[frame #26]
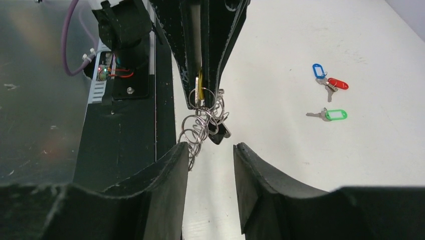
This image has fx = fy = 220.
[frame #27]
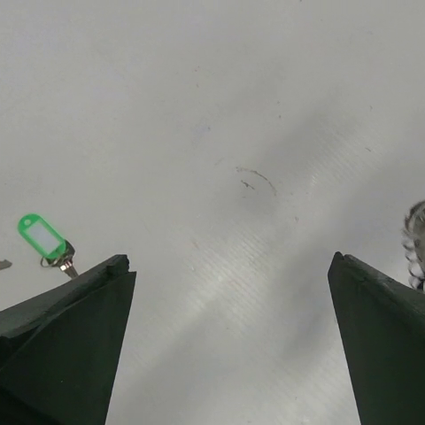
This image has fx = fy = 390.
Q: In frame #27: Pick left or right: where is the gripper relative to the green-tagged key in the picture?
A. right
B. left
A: A. right
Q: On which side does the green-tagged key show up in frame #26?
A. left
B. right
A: B. right
